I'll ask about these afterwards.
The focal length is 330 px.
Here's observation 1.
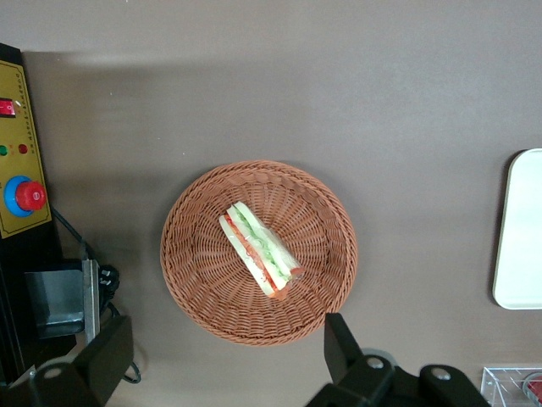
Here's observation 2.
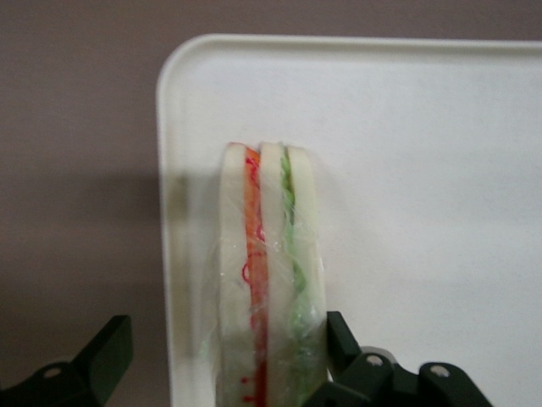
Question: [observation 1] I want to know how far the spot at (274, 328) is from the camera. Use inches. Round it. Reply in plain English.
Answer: Somewhere near 21 inches.

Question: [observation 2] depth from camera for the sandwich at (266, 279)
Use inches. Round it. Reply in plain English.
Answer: 5 inches or so.

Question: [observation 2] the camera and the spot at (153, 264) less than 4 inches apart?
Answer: no

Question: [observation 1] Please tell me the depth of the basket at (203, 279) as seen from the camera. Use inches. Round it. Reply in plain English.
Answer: About 21 inches from the camera.

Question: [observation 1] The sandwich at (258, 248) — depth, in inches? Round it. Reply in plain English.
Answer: 17 inches or so.

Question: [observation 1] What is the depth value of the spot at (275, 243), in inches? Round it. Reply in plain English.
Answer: Maybe 18 inches.

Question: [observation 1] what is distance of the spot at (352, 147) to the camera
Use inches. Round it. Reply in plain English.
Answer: That's 20 inches.

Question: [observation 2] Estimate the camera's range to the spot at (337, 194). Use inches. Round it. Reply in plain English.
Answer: 8 inches or so.

